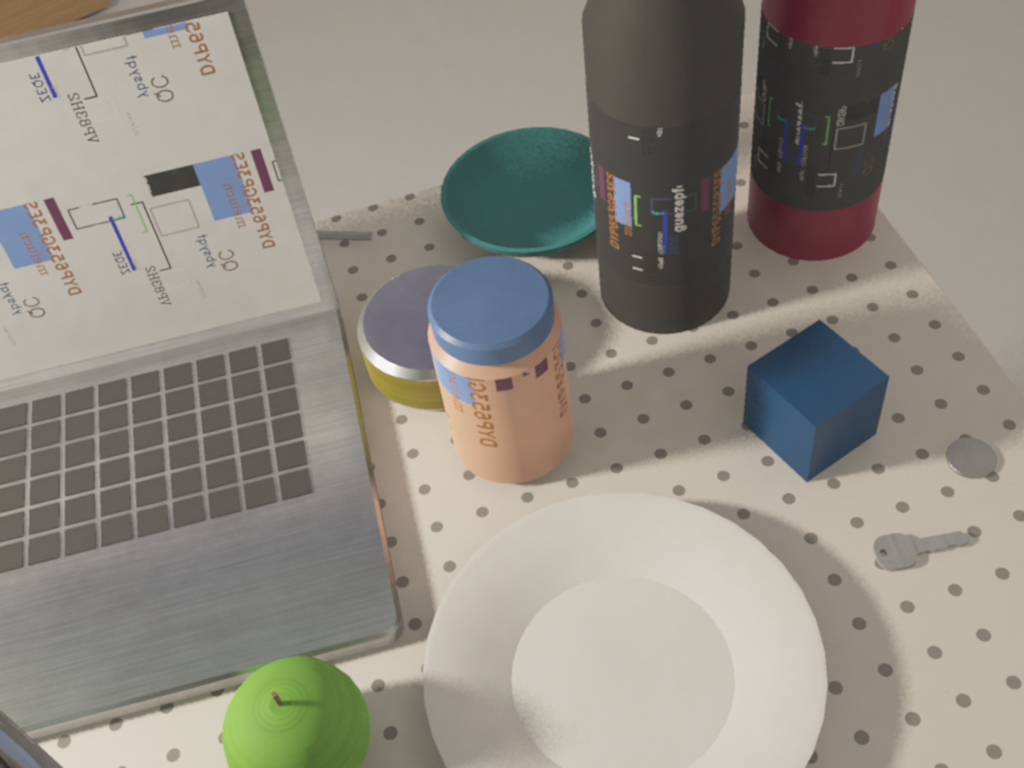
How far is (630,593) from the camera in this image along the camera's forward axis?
1.887 ft

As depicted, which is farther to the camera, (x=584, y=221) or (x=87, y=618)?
(x=584, y=221)

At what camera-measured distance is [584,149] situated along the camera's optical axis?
75.0cm

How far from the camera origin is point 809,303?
2.235 feet

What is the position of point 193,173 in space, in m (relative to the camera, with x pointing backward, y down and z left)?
(-0.621, -0.110, 0.166)

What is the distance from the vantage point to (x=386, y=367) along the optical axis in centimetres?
64.2

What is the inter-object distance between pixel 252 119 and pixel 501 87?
1.472 m

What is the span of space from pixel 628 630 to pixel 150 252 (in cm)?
32.5

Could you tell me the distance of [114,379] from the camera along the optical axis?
0.685m

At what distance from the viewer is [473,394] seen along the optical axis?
56.3 centimetres

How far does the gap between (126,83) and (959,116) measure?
1.585 meters

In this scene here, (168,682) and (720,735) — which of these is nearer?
(720,735)

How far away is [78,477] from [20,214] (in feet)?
0.466

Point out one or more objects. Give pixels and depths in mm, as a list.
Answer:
- key (909, 549): 575 mm
- jar (501, 368): 550 mm

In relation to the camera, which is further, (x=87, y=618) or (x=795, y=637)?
(x=87, y=618)

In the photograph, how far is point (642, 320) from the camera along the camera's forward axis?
2.210 ft

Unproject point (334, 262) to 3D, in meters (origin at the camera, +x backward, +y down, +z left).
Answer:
(-0.742, -0.076, 0.111)

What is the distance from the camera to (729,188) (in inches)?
24.19
